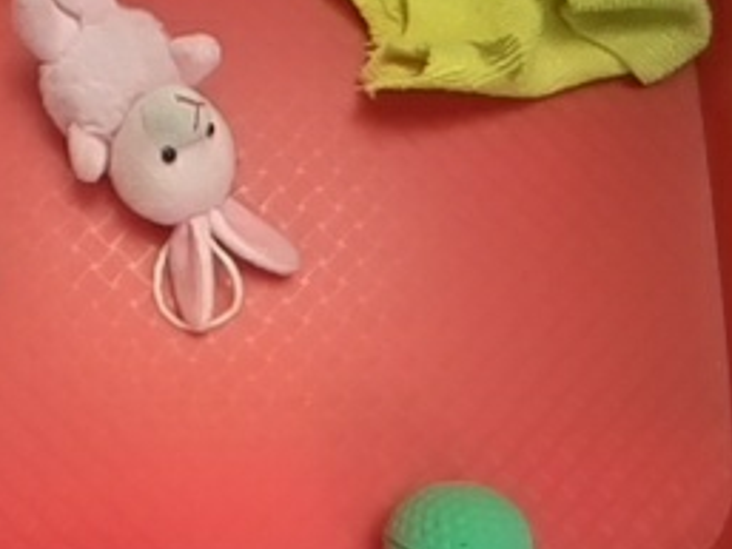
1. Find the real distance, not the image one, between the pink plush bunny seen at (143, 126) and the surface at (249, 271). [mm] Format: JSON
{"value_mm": 58}
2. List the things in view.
A pink plush bunny, a yellow-green cloth and a green dimpled ball are on a red surface.
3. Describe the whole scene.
A pale pink plush bunny with a loop by its ears lies upside down at the upper left of a red surface with a faint crisscross texture. A crumpled yellow-green cloth is at the top right. A green dimpled ball is partly visible at the bottom edge.
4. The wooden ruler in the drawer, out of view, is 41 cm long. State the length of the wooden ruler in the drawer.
41 cm
